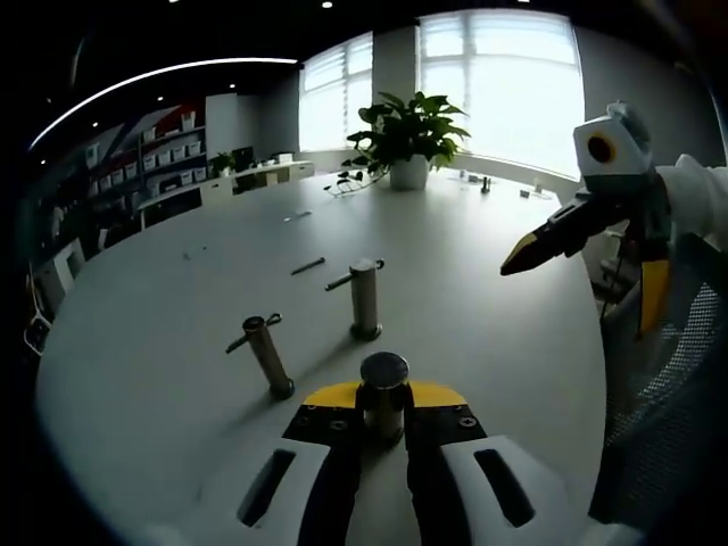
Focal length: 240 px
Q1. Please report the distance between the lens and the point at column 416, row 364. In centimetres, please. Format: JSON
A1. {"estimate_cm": 17.1}

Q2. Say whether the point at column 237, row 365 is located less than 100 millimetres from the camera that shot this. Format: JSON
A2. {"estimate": false}

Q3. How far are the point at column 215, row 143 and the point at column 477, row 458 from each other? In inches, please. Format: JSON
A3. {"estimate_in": 227.4}

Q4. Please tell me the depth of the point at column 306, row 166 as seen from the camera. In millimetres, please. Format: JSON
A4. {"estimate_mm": 2929}

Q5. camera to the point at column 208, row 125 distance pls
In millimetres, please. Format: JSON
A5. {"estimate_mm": 3320}

